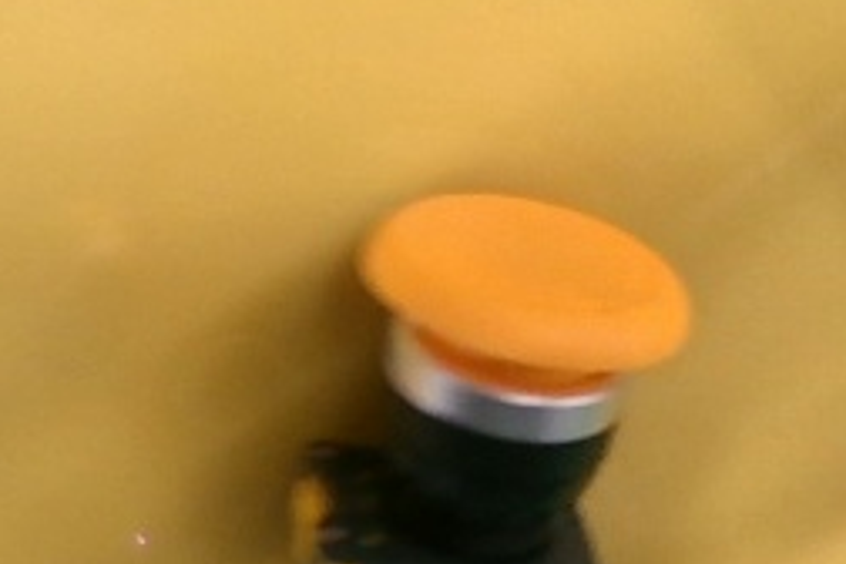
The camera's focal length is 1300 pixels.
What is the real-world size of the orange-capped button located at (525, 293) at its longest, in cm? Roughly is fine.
About 4 centimeters

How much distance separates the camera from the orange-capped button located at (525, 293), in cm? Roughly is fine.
About 15 centimeters

